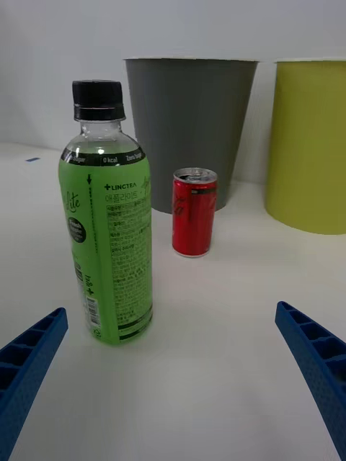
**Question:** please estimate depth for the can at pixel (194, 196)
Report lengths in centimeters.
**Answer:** 32.3cm

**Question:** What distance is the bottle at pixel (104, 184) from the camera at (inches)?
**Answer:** 6.8in

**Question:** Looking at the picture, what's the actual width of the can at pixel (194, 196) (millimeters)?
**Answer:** 51mm

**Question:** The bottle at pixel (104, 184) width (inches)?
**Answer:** 2.3in

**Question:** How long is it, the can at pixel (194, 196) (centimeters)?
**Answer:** 11.2cm

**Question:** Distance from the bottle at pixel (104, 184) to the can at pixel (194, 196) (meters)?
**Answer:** 0.164m

